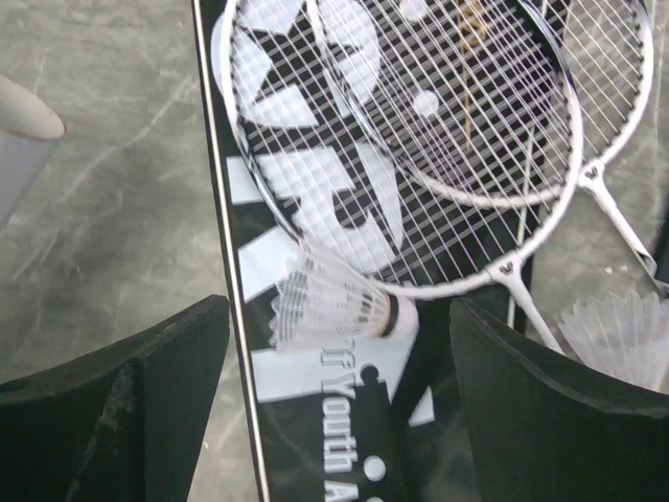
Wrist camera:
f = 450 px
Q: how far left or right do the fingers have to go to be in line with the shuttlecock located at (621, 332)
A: right 169 millimetres
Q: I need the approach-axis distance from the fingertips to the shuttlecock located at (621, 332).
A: 58 millimetres
